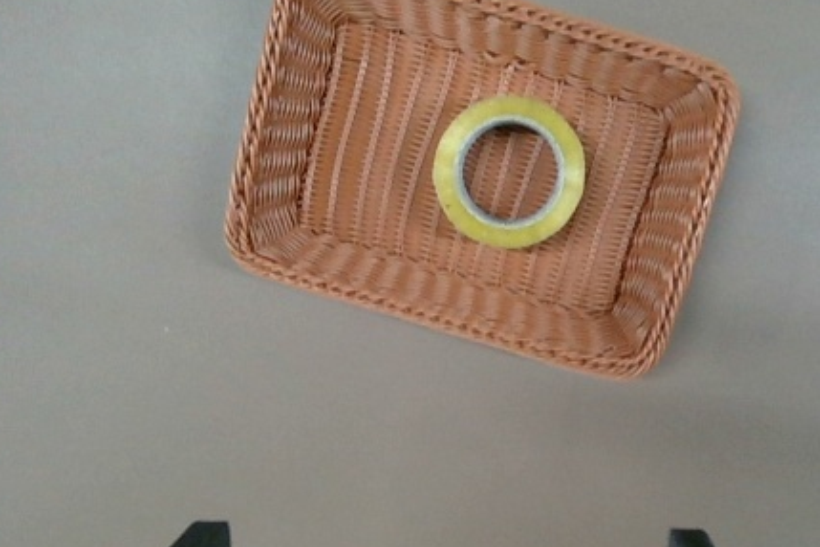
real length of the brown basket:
34 cm.
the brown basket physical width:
24 cm.
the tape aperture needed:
11 cm.
